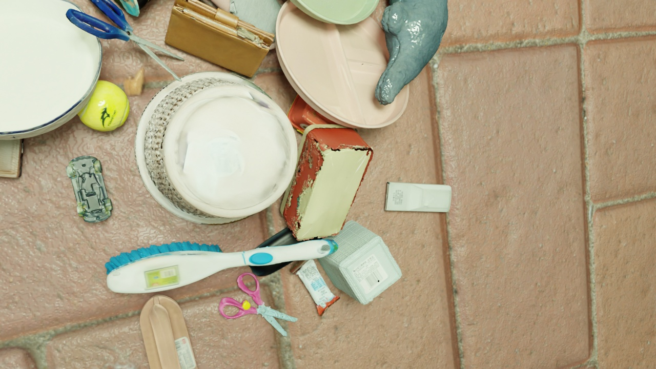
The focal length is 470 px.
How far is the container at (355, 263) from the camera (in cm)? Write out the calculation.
Edges: (328, 236), (376, 296)
Physical size parallel to the image plane ≈ 11.9 cm
Size in the image = √((376 - 328)² + (296 - 236)²) = 77 px
Depth = focal length · physical size / size in the image = 470 · 11.9 / 77 = 72.6 cm
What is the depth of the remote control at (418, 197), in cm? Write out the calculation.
Edges: (385, 196), (451, 198)
Physical size parallel to the image plane ≈ 11.2 cm
Size in the image = √((451 - 385)² + (198 - 196)²) = 66 px
Depth = focal length · physical size / size in the image = 470 · 11.2 / 66 = 79.8 cm
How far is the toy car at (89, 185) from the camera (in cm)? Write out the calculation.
Edges: (81, 156), (99, 221)
Physical size parallel to the image plane ≈ 9.2 cm
Size in the image = √((99 - 81)² + (221 - 156)²) = 67 px
Depth = focal length · physical size / size in the image = 470 · 9.2 / 67 = 64.5 cm
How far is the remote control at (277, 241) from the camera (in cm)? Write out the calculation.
Edges: (253, 273), (302, 241)
Physical size parallel to the image plane ≈ 9.2 cm
Size in the image = √((302 - 253)² + (273 - 241)²) = 59 px
Depth = focal length · physical size / size in the image = 470 · 9.2 / 59 = 73.3 cm
